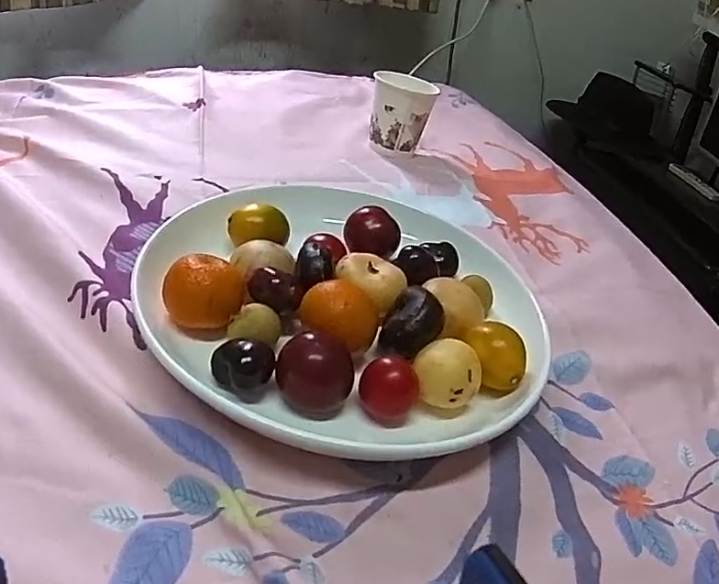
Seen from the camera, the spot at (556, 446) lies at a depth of 31.2 cm.
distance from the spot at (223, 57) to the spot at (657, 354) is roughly 109.6 cm
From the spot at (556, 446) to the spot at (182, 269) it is 23.7 cm.
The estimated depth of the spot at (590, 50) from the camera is 138.1 cm.
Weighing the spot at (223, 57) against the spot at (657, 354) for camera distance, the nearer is the spot at (657, 354).
